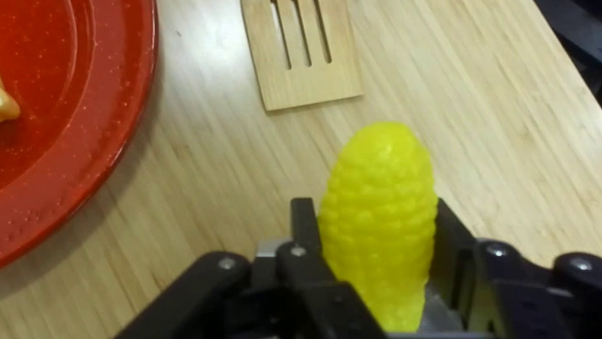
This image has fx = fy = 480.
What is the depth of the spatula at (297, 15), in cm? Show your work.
Actual size ≈ 5.9 cm
Edges: (246, 27), (346, 5)
Size in pixels = √((346 − 246)² + (27 − 5)²) = 102 px
Depth = focal length × actual size ÷ size in pixels = 480 × 5.9 ÷ 102 = 27.8 cm
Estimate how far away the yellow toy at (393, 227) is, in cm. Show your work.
Actual size ≈ 3.7 cm
Edges: (319, 220), (434, 231)
Size in pixels = √((434 − 319)² + (231 − 220)²) = 116 px
Depth = focal length × actual size ÷ size in pixels = 480 × 3.7 ÷ 116 = 15.3 cm
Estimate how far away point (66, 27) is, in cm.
25.9
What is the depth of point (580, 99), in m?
0.29
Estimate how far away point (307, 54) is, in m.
0.27
